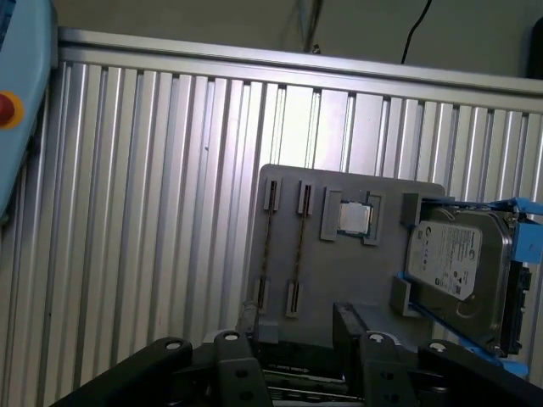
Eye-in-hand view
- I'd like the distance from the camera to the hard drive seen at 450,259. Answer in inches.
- 11.2 in
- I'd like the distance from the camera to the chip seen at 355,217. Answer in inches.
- 14.2 in
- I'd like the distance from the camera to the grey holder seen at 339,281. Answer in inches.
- 14.6 in
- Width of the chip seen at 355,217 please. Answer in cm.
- 3.2 cm
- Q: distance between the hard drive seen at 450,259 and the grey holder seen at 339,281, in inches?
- 4.8 in
